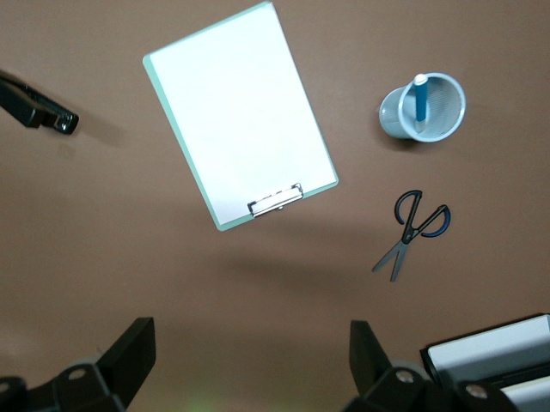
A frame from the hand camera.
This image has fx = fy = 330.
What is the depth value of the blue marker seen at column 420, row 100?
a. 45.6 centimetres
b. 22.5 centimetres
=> a
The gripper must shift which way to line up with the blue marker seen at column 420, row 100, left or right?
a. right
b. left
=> a
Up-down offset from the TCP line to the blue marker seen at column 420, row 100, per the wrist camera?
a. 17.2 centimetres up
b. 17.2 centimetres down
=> a
